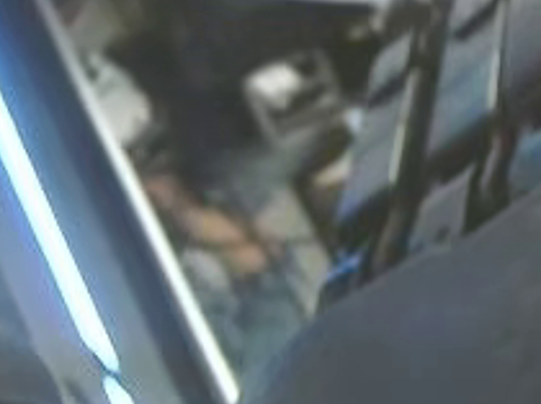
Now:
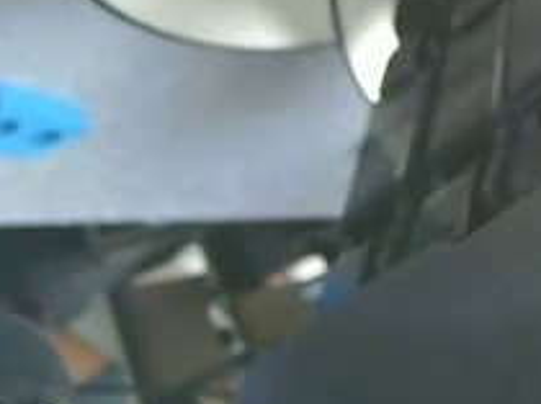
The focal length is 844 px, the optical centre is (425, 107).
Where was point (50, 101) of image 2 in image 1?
out of view
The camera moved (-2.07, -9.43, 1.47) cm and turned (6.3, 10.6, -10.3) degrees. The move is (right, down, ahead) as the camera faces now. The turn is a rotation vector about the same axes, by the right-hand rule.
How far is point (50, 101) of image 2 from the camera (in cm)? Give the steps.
Match in image 1: out of view, so can't triangulate
Estimated depth ≈ 25.5 cm
